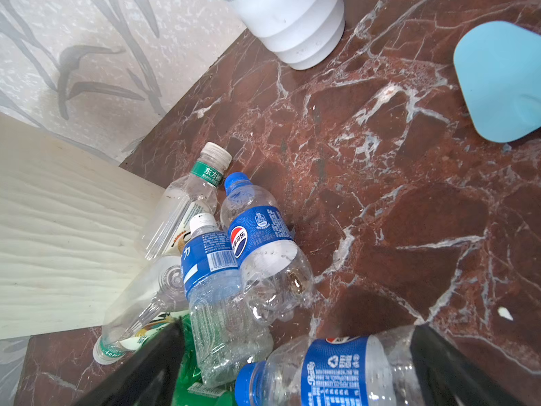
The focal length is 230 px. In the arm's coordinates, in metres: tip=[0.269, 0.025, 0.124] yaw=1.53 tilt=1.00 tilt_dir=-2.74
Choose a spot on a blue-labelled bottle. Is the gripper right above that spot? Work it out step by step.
Blue-labelled bottle: pixel (274, 264)
Spot straight below the gripper: (372, 319)
Gap right in the picture: about -0.057 m
Gap up in the picture: about 0.039 m
Picture right, in the arm's axes = (cos(yaw), sin(yaw)) = (cos(1.53), sin(1.53)) = (0.041, 0.999)
Picture up, in the arm's axes = (-sin(yaw), cos(yaw)) = (-0.999, 0.041)
Move = gap right * picture right + gap up * picture up = -0.057 * (0.041, 0.999) + 0.039 * (-0.999, 0.041) = (-0.041, -0.055) m
New position = tip + move = (0.269, 0.025) + (-0.041, -0.055) = (0.228, -0.030) m
Length of the move = sqrt((-0.041)^2 + (-0.055)^2) = 0.069 m
Lined up (within 0.02 m)? 0.069 >= 0.02, so no
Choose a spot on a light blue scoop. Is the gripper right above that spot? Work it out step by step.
Light blue scoop: pixel (526, 79)
Spot straight below the gripper: (372, 319)
Gap right in the picture: about 0.135 m
Gap up in the picture: about 0.153 m
Picture right, in the arm's axes = (cos(yaw), sin(yaw)) = (cos(1.53), sin(1.53)) = (0.041, 0.999)
Picture up, in the arm's axes = (-sin(yaw), cos(yaw)) = (-0.999, 0.041)
Move = gap right * picture right + gap up * picture up = 0.135 * (0.041, 0.999) + 0.153 * (-0.999, 0.041) = (-0.147, 0.141) m
New position = tip + move = (0.269, 0.025) + (-0.147, 0.141) = (0.122, 0.166) m
Length of the move = sqrt((-0.147)^2 + 0.141^2) = 0.204 m
Lined up (within 0.02 m)? 0.204 >= 0.02, so no
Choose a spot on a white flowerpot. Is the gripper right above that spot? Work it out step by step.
White flowerpot: pixel (297, 25)
Spot straight below the gripper: (372, 319)
Gap right in the picture: about -0.025 m
Gap up in the picture: about 0.272 m
Picture right, in the arm's axes = (cos(yaw), sin(yaw)) = (cos(1.53), sin(1.53)) = (0.041, 0.999)
Picture up, in the arm's axes = (-sin(yaw), cos(yaw)) = (-0.999, 0.041)
Move = gap right * picture right + gap up * picture up = -0.025 * (0.041, 0.999) + 0.272 * (-0.999, 0.041) = (-0.273, -0.014) m
New position = tip + move = (0.269, 0.025) + (-0.273, -0.014) = (-0.004, 0.011) m
Length of the move = sqrt((-0.273)^2 + (-0.014)^2) = 0.273 m
Lined up (within 0.02 m)? 0.273 >= 0.02, so no
